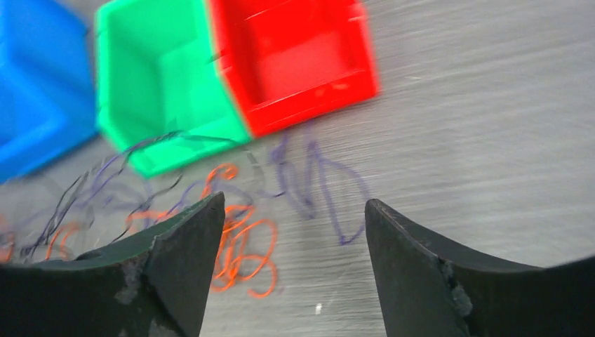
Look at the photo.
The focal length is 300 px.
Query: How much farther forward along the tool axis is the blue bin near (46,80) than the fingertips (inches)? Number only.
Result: 7.5
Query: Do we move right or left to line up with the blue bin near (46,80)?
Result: left
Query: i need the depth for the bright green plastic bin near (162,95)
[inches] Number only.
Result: 14.1
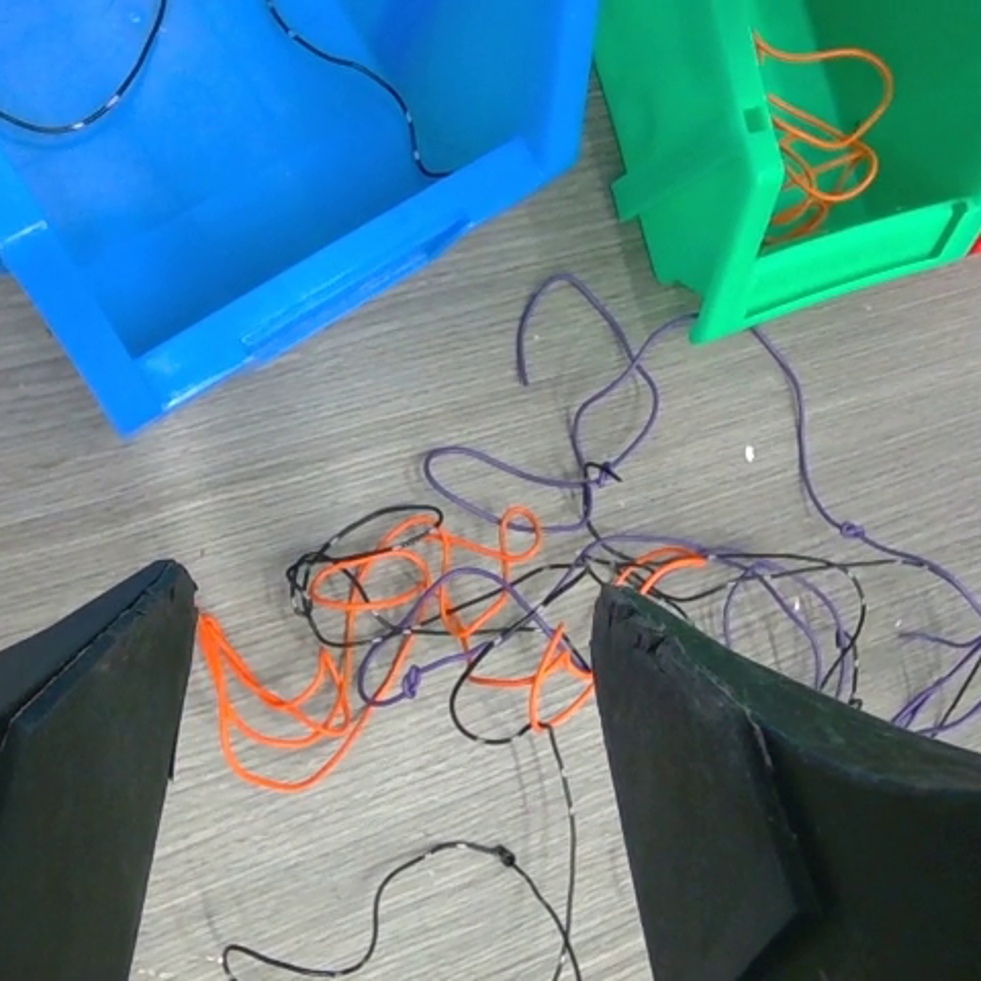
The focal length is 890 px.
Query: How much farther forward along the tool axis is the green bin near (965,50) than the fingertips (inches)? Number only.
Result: 9.5
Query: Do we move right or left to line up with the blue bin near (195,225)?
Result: left
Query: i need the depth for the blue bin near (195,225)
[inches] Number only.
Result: 10.9
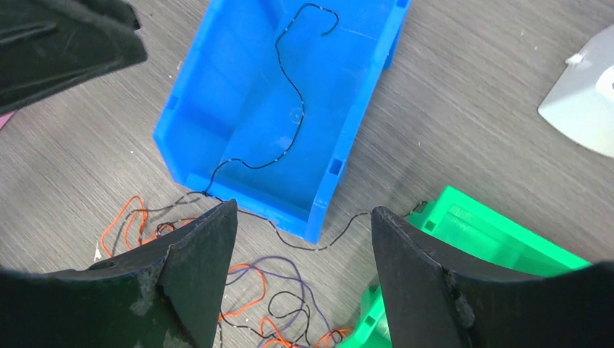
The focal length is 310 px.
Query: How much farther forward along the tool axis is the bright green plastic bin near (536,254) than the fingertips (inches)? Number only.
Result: 1.1
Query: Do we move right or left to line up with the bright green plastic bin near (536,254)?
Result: right
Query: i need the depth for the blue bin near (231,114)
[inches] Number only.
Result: 13.2
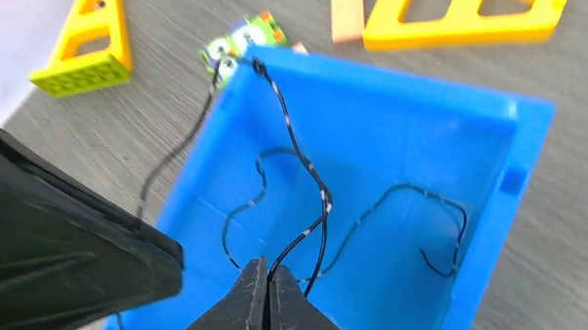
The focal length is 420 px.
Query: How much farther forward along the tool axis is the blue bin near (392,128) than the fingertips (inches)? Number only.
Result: 3.9
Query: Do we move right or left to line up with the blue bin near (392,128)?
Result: right
